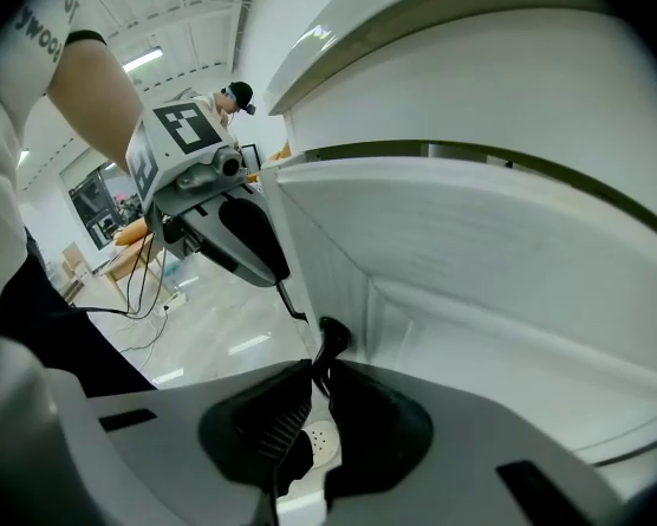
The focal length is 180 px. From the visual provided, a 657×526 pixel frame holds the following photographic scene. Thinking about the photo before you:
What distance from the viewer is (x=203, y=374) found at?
63.6 centimetres

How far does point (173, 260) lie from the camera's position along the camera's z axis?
63.17 inches

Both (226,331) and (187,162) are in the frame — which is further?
(226,331)

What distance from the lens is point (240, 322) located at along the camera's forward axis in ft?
2.819

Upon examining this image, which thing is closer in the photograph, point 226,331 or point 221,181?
point 221,181

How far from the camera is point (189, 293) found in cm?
111.2

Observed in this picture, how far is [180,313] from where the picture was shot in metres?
0.957

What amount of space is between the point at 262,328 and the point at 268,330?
0.039m

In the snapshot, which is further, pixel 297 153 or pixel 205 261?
pixel 205 261

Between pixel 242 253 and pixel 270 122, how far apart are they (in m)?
2.300

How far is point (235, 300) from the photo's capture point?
39.27 inches

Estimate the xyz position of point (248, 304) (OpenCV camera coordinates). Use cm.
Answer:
(-46.1, 23.8, 95.6)

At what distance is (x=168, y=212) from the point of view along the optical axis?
0.373 ft

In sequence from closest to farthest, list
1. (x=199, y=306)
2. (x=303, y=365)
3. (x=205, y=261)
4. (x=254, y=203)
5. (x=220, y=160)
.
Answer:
(x=303, y=365)
(x=220, y=160)
(x=254, y=203)
(x=199, y=306)
(x=205, y=261)

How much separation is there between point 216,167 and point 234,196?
0.035 meters

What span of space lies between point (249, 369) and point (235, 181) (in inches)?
30.02

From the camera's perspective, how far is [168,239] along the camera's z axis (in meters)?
0.144

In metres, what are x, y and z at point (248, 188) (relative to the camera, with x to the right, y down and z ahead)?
(-0.090, -0.086, 0.185)

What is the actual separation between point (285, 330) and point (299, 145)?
731mm

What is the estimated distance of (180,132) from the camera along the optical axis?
100mm

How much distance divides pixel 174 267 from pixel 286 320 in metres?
1.539

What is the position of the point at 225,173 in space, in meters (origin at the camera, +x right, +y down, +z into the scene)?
(-0.100, -0.089, 0.149)

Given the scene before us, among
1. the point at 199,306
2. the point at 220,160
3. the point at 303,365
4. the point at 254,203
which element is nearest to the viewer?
the point at 303,365
